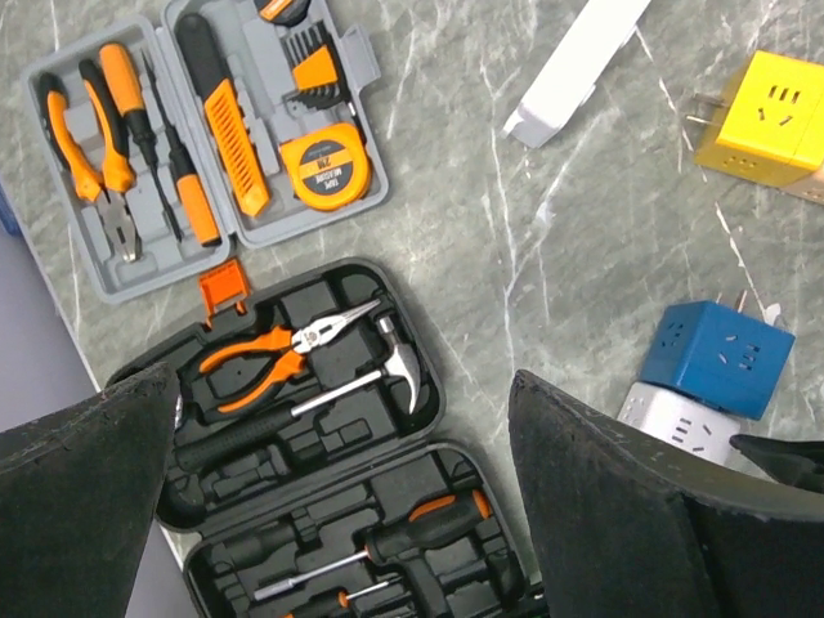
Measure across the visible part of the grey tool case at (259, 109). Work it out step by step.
Real span ≈ 26.9 cm
Edges: (57, 185), (378, 65)
Span in the image = √((378 - 57)² + (185 - 65)²) = 343 px
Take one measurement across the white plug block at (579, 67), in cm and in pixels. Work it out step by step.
Real span ≈ 3.0 cm
Edges: (555, 51), (597, 79)
Span in the image = √((597 - 555)² + (79 - 51)²) = 50 px
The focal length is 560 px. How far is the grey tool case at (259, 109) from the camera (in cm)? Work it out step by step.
Depth = focal length · real span / span in the image = 560 · 26.9 / 343 = 43.9 cm
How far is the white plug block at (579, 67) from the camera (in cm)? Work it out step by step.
Depth = focal length · real span / span in the image = 560 · 3.0 / 50 = 33.6 cm
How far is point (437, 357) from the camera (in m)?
0.434
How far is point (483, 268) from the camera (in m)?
0.424
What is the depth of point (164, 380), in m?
0.137
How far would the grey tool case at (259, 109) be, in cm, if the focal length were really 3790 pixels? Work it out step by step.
Depth = focal length · real span / span in the image = 3790 · 26.9 / 343 = 297.2 cm
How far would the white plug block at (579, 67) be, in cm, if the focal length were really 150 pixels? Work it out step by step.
Depth = focal length · real span / span in the image = 150 · 3.0 / 50 = 9.0 cm
